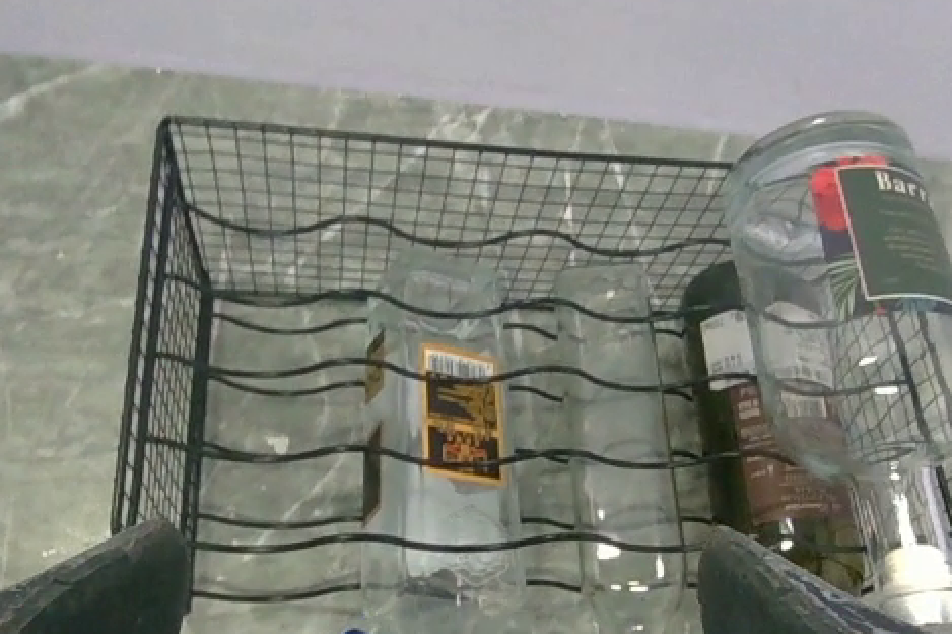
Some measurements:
Q: State whether the gripper appears to the left or right of the dark bottle at (780,506) in the photo.
A: left
Q: Would the fingertips overshoot the level of the dark bottle at (780,506) were the gripper moved 40 centimetres forward along its axis? Return a boolean.
A: True
